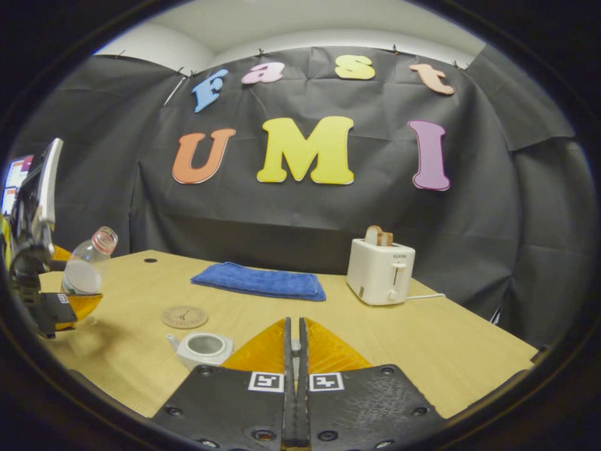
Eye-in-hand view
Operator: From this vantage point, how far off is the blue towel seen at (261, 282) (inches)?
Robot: 20.2 inches.
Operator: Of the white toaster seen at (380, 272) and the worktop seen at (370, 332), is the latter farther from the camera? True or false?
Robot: False.
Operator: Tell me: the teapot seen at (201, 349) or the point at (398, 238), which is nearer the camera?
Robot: The teapot seen at (201, 349).
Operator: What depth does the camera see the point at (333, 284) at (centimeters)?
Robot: 61.2 centimeters.
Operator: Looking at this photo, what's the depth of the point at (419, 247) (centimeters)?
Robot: 64.1 centimeters.
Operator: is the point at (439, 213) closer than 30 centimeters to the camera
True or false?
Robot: False.
